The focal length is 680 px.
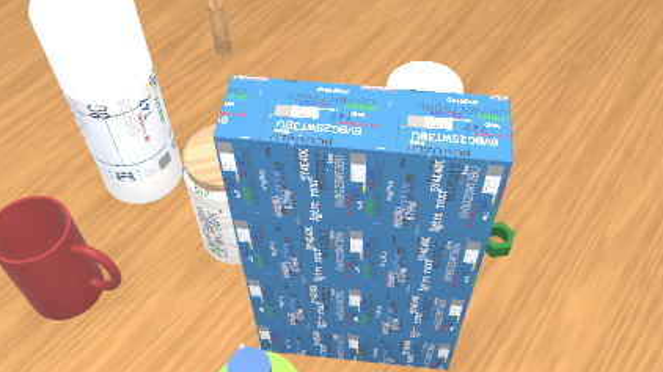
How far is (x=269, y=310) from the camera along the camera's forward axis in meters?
0.579

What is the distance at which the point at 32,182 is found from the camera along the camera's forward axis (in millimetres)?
782

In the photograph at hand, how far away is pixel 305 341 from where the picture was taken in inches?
24.40

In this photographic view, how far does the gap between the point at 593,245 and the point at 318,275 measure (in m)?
0.349

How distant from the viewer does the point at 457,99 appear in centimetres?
42.6

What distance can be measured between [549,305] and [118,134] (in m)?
0.460

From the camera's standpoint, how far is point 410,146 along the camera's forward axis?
0.402 metres

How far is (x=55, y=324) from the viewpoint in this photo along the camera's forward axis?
2.201 ft

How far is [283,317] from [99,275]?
217mm

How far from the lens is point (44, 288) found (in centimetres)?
62.5

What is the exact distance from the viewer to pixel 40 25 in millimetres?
583

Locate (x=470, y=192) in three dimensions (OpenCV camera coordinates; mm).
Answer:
(87, 4, 422)

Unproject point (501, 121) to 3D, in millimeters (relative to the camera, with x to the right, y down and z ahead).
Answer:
(104, -39, 414)
